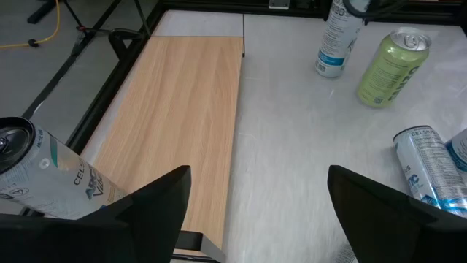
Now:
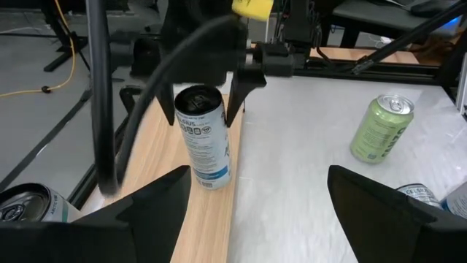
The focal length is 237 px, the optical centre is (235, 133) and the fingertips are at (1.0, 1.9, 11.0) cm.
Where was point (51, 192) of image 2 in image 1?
[35, 126]
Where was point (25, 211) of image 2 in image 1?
[8, 144]
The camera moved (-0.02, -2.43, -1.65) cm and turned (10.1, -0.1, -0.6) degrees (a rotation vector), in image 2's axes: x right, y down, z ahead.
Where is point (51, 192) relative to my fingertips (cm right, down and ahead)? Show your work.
Match in image 1: (35, 126)
Lens distortion: small
Without the rotation = (35, 126) rotated by (-10.1, 0.1, 0.6) degrees = (34, 166)
Disparity in y = 166 − 192 = -26 px
Pixels from centre = 166 − 133 = 33 px
Depth = (focal length × move down − pixels from centre × move ahead) / disparity = (237 × (-2.43) − 33 × (-1.65)) / (-26) = (-575.91 − (-54.45)) / (-26) = -521.46 / (-26) = 20.1 cm
Right of the camera ≈ -15.9 cm
Down from the camera ≈ 5.0 cm
Offset = (right, down, depth) − fingertips = (-15.9, 5.0, 20.1) − (1.0, 1.9, 11.0) = (-16.9, 3.1, 9.1) cm
Would closing now pinch that exact spot? no
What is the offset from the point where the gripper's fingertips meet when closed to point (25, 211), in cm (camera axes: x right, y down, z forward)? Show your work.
Match in image 1: (8, 144)
Lens distortion: small
Without the rotation = (8, 144) rotated by (-10.1, 0.1, 0.6) degrees = (3, 184)
Disparity in y = 184 − 211 = -27 px
Pixels from centre = 184 − 133 = 51 px
Depth = (focal length × move down − pixels from centre × move ahead) / disparity = (237 × (-2.43) − 51 × (-1.65)) / (-27) = (-575.91 − (-84.15)) / (-27) = -491.76 / (-27) = 18.2 cm
Right of the camera ≈ -16.4 cm
Down from the camera ≈ 6.0 cm
Offset = (right, down, depth) − fingertips = (-16.4, 6.0, 18.2) − (1.0, 1.9, 11.0) = (-17.4, 4.1, 7.2) cm
Would closing now pinch that exact spot? no
